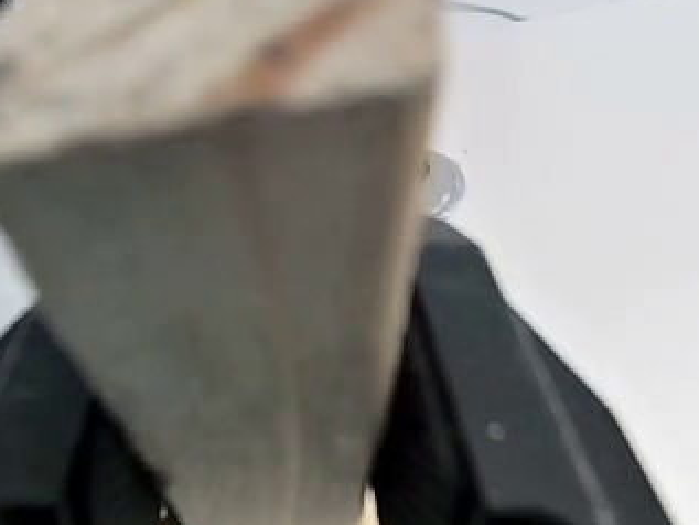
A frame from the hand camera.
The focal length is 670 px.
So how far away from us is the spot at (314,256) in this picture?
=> 2.0 in
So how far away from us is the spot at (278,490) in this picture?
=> 2.8 in
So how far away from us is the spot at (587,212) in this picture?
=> 12.1 in
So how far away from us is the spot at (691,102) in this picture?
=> 13.1 in
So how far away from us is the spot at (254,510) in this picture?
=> 2.9 in
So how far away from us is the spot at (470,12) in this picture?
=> 17.3 in
